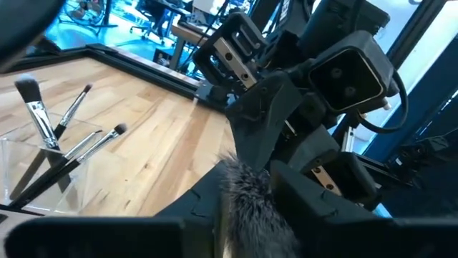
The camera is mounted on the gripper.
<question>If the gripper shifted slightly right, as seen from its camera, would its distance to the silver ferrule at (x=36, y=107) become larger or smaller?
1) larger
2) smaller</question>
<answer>1</answer>
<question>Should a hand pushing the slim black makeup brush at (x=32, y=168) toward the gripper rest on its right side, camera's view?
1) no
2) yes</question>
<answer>1</answer>
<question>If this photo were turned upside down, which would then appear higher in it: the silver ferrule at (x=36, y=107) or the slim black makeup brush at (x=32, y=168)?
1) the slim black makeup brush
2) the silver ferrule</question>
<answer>1</answer>
